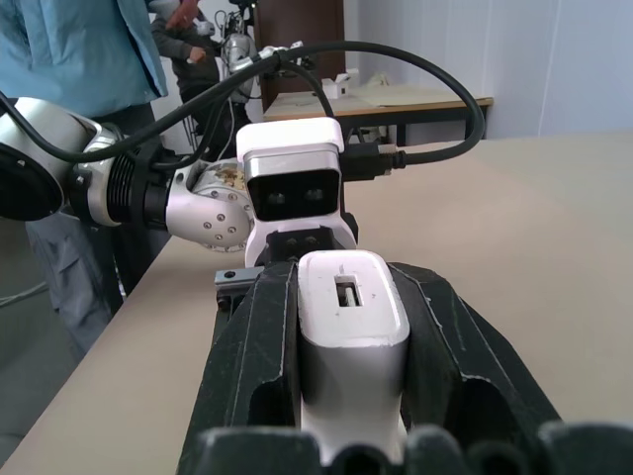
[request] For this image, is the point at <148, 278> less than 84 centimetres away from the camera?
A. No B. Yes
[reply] B
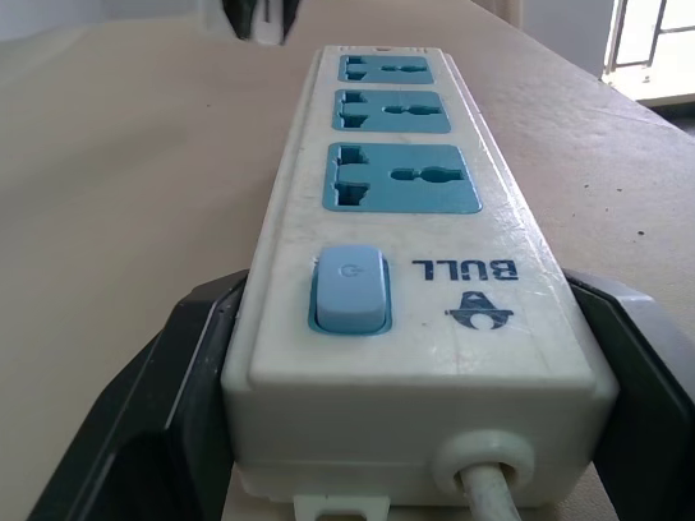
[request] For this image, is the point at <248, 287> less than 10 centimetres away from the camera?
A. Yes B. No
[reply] A
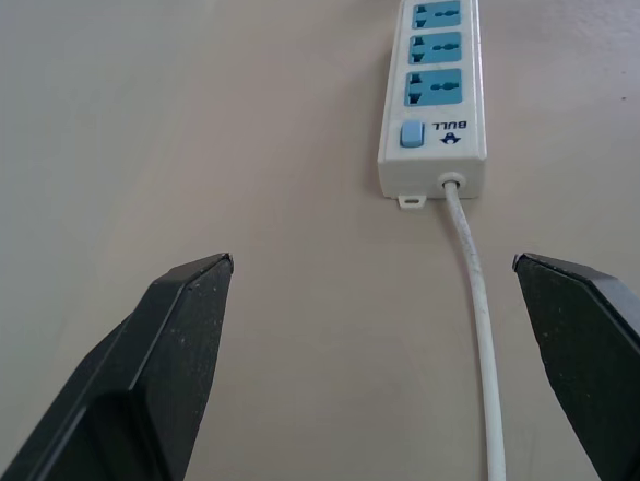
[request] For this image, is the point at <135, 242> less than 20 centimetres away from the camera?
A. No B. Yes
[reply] A
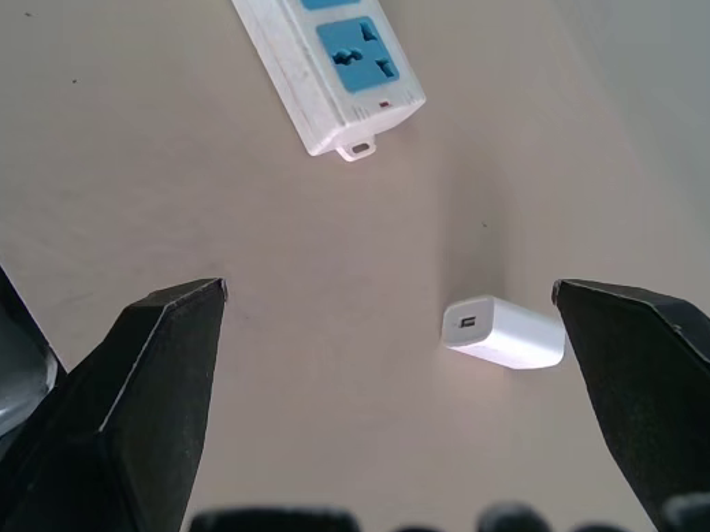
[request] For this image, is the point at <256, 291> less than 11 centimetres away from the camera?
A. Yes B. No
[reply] B
